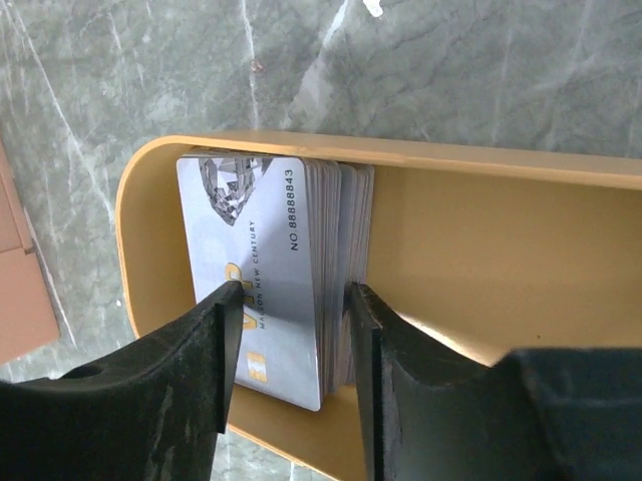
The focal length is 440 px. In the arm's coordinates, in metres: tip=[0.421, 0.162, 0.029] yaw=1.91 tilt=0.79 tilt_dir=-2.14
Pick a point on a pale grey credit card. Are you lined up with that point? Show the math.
Pale grey credit card: pixel (245, 199)
Spot straight below the gripper: (297, 293)
Error right in the picture ≈ -0.013 m
Error up in the picture ≈ 0.033 m
Picture right, in the arm's axes = (cos(yaw), sin(yaw)) = (cos(1.91), sin(1.91)) = (-0.333, 0.943)
Picture up, in the arm's axes = (-sin(yaw), cos(yaw)) = (-0.943, -0.333)
Move = error right × picture right + error up × picture up = -0.013 × (-0.333, 0.943) + 0.033 × (-0.943, -0.333) = (-0.027, -0.023) m
Goal = tip + move = (0.421, 0.162) + (-0.027, -0.023) = (0.394, 0.139) m
Length of the move = √((-0.027)² + (-0.023)²) = 0.035 m
Lined up (within 0.02 m)? 0.035 ≥ 0.02, so no
